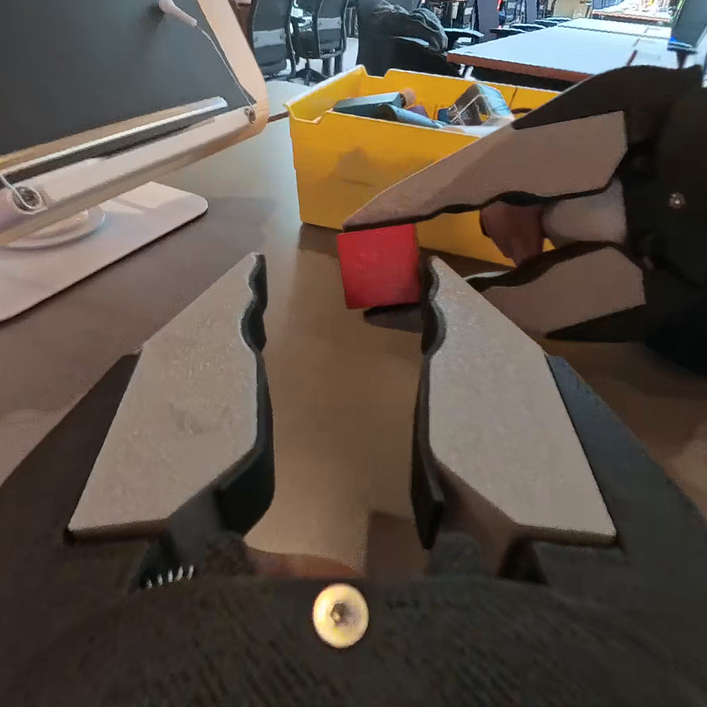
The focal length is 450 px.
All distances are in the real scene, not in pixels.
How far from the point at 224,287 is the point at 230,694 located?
8.4 centimetres

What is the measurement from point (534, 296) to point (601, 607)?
0.384 feet

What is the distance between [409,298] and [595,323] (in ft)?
0.239

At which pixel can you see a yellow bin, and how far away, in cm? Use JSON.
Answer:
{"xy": [349, 159], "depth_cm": 33.4}

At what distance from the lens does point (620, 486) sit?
2.82 inches

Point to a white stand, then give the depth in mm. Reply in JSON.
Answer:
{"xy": [144, 223], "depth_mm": 364}

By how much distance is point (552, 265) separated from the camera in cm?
15.8

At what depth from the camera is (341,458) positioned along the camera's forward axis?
224 mm

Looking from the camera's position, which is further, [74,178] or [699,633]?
[74,178]

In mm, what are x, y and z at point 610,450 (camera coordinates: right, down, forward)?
(41, 14, 77)

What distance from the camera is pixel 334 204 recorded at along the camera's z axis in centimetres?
36.9

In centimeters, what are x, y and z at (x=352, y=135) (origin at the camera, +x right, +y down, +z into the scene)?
(-0.2, -16.7, 31.8)

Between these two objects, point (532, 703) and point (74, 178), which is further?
point (74, 178)

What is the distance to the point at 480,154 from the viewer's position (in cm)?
14.3

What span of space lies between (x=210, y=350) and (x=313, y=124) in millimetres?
289

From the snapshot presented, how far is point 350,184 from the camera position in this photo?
35.0 cm

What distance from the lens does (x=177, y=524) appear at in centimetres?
6.6

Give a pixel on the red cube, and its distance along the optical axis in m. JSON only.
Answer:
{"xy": [378, 267], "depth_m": 0.144}

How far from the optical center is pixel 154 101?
0.901ft
